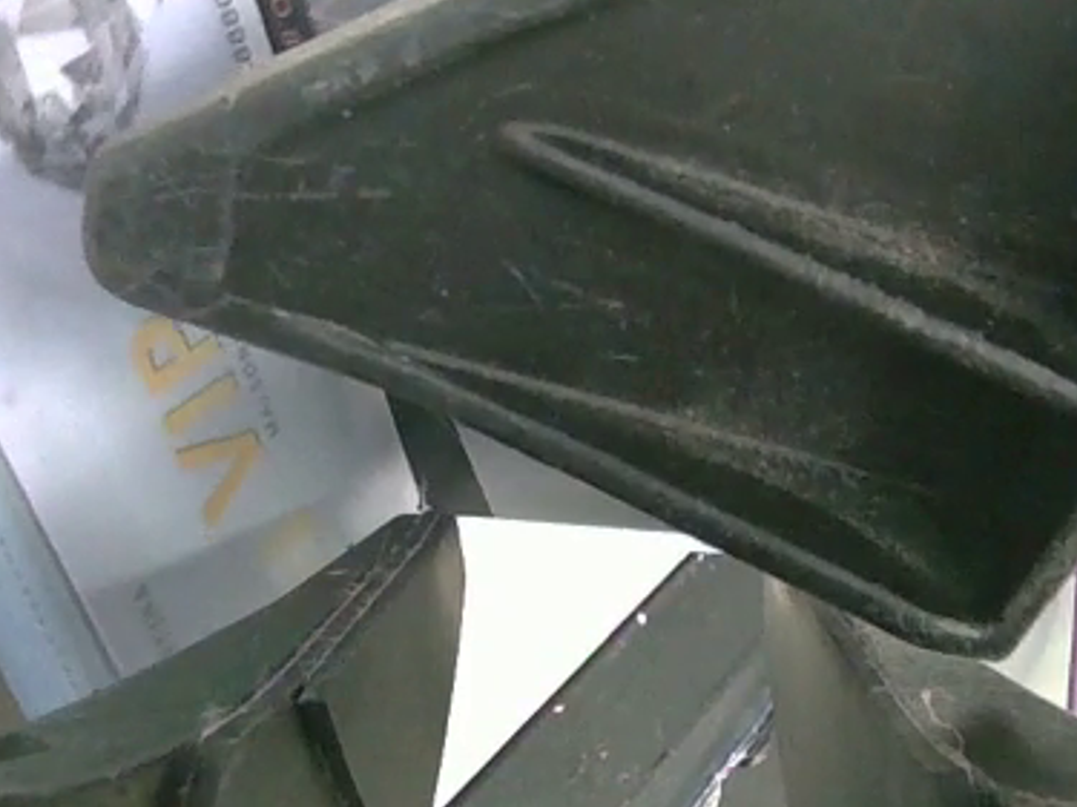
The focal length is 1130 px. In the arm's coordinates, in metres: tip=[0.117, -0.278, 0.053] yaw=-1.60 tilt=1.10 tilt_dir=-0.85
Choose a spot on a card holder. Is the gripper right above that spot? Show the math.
Card holder: at (124, 478)
Where the gripper would land: (426, 485)
Error right in the picture ~ -0.044 m
Error up in the picture ~ 0.011 m
Picture right, in the arm's axes = (cos(yaw), sin(yaw)) = (cos(-1.60), sin(-1.60)) = (-0.029, -1.000)
Picture up, in the arm's axes = (-sin(yaw), cos(yaw)) = (1.000, -0.029)
Move = error right * picture right + error up * picture up = -0.044 * (-0.029, -1.000) + 0.011 * (1.000, -0.029) = (0.012, 0.044) m
Target = tip + move = (0.117, -0.278) + (0.012, 0.044) = (0.129, -0.234) m
Length of the move = sqrt(0.012**2 + 0.044**2) = 0.046 m
Lined up (within 0.02 m)? 0.046 >= 0.02, so no
